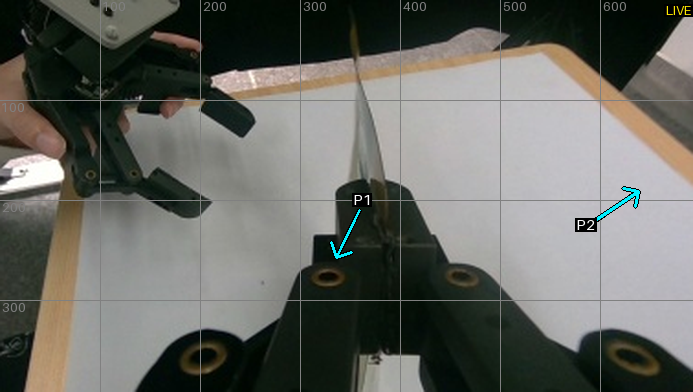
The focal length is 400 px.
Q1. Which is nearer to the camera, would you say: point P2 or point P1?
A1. Point P1, it seems.

